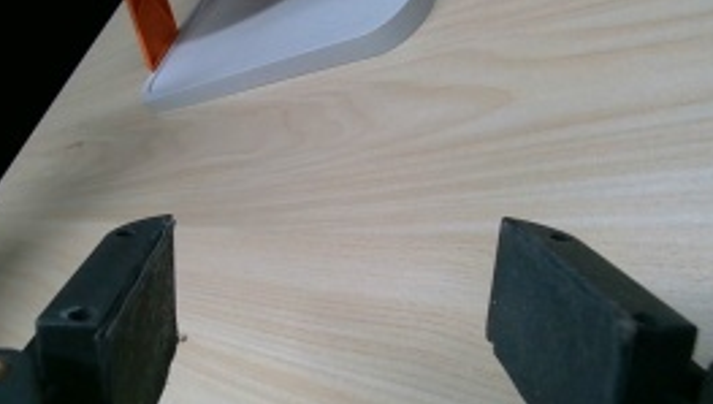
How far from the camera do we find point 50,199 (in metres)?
0.442

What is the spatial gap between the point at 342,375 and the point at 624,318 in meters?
0.113

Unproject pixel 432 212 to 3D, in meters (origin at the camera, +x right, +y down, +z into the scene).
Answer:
(0.023, 0.003, 0.187)

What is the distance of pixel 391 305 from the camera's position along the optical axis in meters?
0.175

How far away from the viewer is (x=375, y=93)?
0.801ft

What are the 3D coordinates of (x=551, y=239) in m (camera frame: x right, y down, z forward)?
(0.029, 0.006, 0.092)

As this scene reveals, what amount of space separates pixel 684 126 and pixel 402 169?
0.083m

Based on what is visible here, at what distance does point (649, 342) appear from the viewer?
69 mm

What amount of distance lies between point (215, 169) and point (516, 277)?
22.2 centimetres

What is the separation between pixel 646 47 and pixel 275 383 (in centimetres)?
14.5

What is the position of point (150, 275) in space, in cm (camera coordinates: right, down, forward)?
(-3.0, 1.1, 8.3)

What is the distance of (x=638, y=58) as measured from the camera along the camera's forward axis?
174 mm

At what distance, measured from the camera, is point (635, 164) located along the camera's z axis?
15.5 cm

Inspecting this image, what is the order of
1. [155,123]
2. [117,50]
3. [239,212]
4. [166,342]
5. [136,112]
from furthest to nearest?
[117,50]
[136,112]
[155,123]
[239,212]
[166,342]

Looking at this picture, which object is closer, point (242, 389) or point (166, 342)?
point (166, 342)

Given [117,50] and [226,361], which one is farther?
[117,50]

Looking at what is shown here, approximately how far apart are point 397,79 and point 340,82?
3.5 cm

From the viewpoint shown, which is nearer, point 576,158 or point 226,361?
point 576,158

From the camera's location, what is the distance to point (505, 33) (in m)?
0.215

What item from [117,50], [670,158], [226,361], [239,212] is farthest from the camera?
[117,50]

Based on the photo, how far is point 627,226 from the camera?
0.482 ft

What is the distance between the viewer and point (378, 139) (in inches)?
8.90

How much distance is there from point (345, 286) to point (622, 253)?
81 millimetres
